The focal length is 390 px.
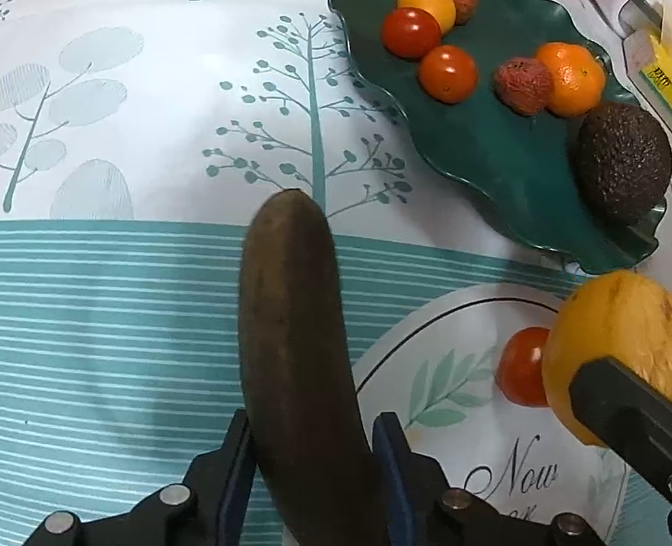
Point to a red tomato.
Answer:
(523, 368)

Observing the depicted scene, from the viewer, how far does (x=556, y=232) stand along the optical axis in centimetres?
16.2

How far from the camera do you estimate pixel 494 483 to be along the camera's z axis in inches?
5.53

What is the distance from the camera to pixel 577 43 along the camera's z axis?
22.4 centimetres

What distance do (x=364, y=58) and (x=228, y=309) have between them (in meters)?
0.115

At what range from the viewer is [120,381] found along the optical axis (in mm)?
114

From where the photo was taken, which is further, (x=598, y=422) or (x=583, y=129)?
(x=583, y=129)

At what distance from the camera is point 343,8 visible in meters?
0.150

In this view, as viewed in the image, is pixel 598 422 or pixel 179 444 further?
pixel 179 444

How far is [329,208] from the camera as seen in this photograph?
0.489 feet

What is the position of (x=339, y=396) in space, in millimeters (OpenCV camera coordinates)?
(1, 33, 100)

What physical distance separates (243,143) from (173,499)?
0.127 meters

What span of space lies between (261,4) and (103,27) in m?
0.083

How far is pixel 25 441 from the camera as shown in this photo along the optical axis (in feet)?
0.318

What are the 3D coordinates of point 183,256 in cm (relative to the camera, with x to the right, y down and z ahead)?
(-5.3, -0.7, 13.0)

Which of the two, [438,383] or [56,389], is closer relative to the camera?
[56,389]

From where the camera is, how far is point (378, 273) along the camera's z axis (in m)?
0.148

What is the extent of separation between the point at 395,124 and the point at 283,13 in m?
0.087
